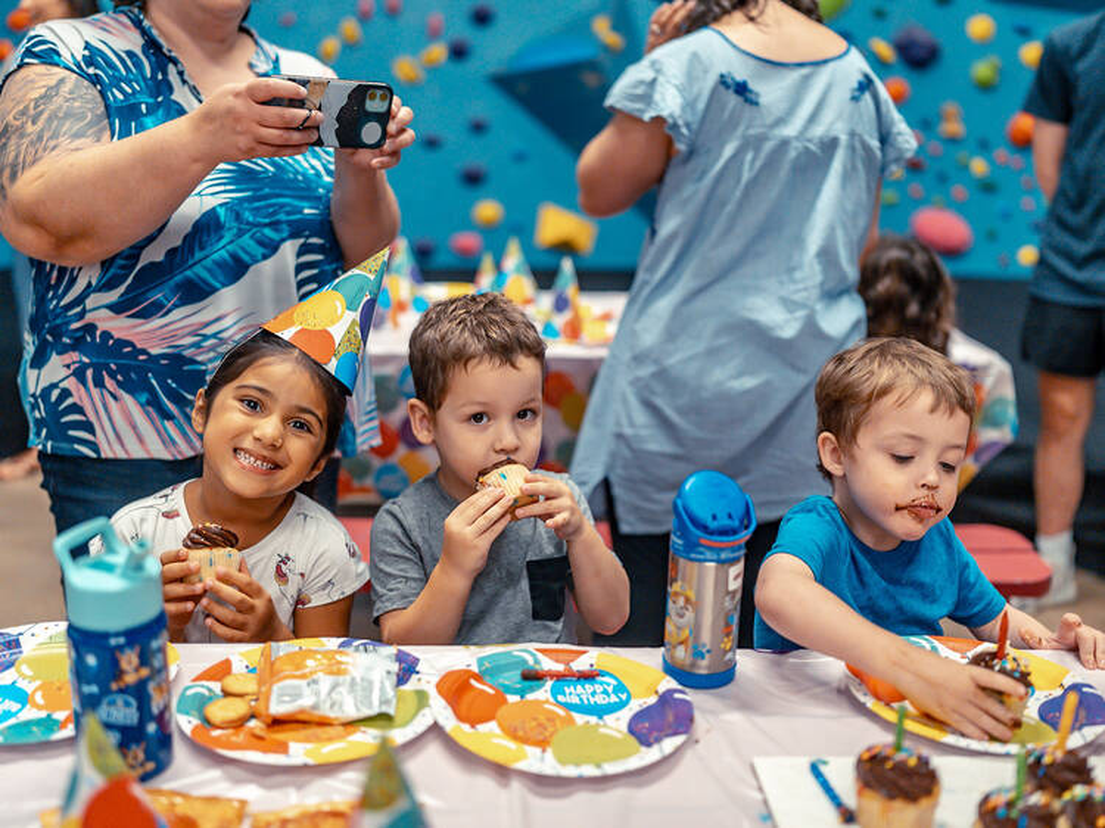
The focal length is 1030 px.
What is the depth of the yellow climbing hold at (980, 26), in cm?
663.3
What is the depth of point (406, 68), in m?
6.484
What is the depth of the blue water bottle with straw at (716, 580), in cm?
117.4
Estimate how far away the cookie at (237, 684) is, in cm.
112.6
